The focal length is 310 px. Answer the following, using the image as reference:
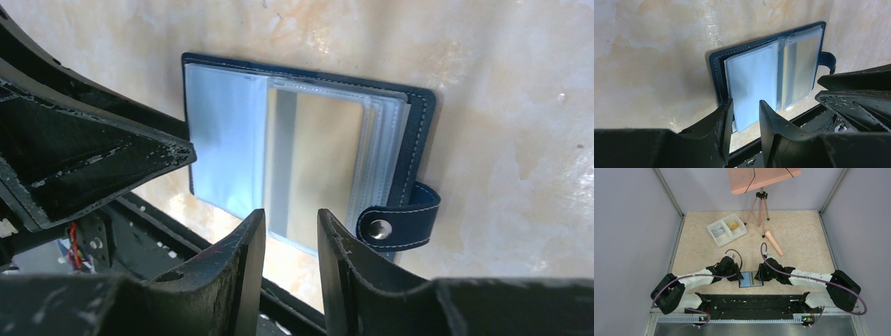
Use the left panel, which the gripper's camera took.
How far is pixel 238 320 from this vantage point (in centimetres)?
7.9

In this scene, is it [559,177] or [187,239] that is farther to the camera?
[187,239]

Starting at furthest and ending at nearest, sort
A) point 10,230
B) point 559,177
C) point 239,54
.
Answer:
point 239,54, point 10,230, point 559,177

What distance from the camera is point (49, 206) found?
154mm

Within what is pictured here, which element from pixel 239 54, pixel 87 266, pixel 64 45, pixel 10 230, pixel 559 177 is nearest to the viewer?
pixel 559 177

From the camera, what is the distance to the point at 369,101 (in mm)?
142

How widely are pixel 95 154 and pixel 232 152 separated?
0.073 m

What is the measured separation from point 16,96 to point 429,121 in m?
0.177

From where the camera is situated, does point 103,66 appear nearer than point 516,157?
No

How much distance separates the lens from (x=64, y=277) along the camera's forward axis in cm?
3.4

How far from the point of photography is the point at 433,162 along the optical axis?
0.466 feet

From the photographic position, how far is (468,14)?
0.120m

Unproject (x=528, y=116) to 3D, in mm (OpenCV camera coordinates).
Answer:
(89, -20, 118)

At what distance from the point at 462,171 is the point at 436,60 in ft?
0.161

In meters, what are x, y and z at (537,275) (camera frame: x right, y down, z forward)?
(0.103, 0.046, 0.131)

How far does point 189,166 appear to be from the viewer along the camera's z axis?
22.7cm

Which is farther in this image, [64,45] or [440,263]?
[64,45]

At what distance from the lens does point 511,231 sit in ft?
0.433

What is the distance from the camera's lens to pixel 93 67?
0.273 meters

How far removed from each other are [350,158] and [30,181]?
0.497ft

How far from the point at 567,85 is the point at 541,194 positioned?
1.66 inches

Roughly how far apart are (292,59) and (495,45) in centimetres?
9.3

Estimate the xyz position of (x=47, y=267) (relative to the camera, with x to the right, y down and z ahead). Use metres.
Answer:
(-0.409, 0.163, 0.506)
